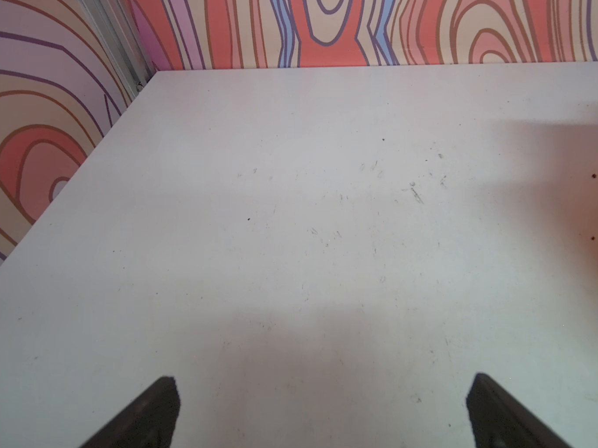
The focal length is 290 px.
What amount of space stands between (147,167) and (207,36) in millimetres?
222

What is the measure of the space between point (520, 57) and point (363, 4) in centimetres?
21.6

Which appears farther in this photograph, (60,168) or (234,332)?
(60,168)

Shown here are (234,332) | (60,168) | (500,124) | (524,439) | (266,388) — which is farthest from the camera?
(60,168)

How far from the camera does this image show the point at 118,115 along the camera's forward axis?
0.42 m

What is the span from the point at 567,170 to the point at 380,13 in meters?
0.27

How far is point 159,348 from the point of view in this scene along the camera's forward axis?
178 mm

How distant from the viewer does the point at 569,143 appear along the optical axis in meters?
0.25

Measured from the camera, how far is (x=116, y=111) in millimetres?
418

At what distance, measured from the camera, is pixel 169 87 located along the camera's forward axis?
37.8 cm

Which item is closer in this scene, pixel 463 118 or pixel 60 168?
pixel 463 118

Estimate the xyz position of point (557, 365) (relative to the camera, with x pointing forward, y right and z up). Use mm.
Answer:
(145, 137, -70)

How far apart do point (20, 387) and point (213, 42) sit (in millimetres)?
397

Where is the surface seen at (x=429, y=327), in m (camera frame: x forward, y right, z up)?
(0.166, 0.077, -0.056)

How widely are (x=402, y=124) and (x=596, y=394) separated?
23.5 centimetres

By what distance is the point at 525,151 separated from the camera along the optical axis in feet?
0.81

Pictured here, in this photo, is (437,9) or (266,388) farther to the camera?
(437,9)

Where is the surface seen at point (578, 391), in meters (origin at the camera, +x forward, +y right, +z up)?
(0.137, 0.141, -0.079)

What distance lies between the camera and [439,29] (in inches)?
14.27

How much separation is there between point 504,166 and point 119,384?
0.31 meters

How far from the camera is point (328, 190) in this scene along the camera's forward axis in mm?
243

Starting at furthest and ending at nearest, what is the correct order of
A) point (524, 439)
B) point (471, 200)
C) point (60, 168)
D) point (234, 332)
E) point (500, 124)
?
point (60, 168), point (500, 124), point (471, 200), point (234, 332), point (524, 439)

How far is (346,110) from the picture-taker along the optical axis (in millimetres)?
312
